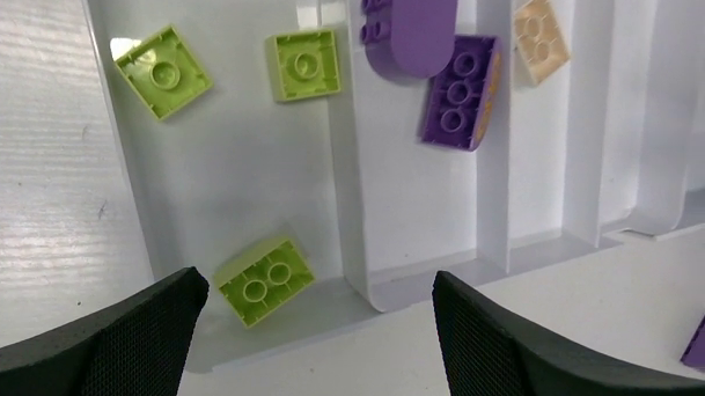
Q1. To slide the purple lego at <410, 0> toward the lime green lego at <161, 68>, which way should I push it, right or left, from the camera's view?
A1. Left.

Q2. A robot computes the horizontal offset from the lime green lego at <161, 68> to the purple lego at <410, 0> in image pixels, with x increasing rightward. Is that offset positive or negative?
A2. Positive.

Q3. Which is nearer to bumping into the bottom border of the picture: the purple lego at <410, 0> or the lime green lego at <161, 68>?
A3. The lime green lego.

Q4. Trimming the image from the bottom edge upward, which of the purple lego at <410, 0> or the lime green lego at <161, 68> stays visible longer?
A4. The purple lego.

